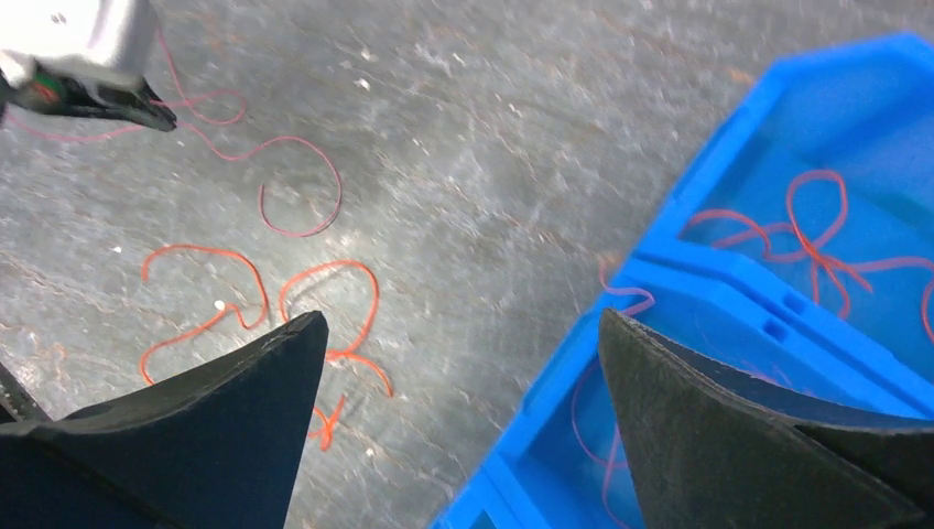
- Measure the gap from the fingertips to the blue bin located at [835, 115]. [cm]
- About 28.9 centimetres.
